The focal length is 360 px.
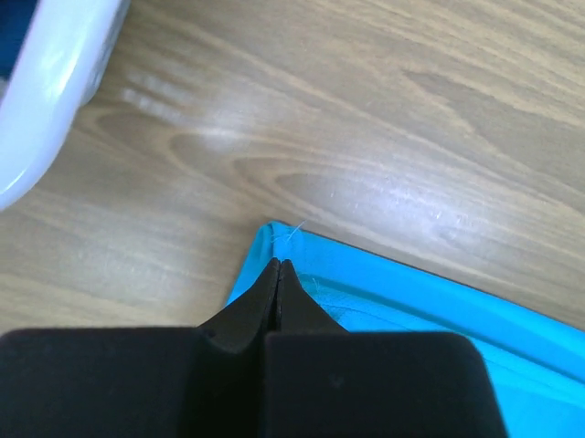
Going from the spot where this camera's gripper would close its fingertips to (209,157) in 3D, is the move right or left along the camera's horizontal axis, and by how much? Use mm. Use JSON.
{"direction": "left", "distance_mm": 37}

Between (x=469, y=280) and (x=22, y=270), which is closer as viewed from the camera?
(x=22, y=270)

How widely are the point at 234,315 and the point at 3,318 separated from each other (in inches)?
6.65

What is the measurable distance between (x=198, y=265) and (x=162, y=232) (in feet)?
0.085

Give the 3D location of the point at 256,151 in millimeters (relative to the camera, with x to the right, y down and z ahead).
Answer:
(-20, -38, 186)

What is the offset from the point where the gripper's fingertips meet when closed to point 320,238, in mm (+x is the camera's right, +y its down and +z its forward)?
(20, -10, 48)

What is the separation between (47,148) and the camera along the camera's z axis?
77 mm

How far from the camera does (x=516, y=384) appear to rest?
233mm

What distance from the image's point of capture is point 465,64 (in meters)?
0.192

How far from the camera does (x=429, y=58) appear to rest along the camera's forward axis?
189 mm

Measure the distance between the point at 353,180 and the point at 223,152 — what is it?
71 millimetres

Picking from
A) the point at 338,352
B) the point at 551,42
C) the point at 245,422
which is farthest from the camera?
the point at 551,42

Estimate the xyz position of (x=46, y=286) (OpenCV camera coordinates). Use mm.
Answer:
(-129, 33, 184)

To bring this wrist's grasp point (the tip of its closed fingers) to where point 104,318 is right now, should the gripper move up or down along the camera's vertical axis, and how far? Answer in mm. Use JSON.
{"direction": "down", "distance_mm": 33}

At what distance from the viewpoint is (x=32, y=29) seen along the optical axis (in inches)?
2.90

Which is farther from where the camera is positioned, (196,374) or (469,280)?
(469,280)

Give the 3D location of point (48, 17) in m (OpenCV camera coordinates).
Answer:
(-0.050, -0.042, 0.073)

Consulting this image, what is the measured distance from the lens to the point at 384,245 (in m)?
0.205

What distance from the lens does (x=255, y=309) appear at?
0.092m

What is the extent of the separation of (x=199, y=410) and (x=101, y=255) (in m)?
0.171

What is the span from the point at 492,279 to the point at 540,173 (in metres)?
0.069

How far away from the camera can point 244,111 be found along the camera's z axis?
182 mm

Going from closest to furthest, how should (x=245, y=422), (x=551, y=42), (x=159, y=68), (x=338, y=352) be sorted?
(x=338, y=352) → (x=245, y=422) → (x=159, y=68) → (x=551, y=42)

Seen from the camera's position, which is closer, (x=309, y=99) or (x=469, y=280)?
(x=309, y=99)

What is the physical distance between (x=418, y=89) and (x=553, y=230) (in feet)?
0.403

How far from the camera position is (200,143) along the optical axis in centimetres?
18.2

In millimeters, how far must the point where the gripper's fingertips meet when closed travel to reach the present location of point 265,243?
44
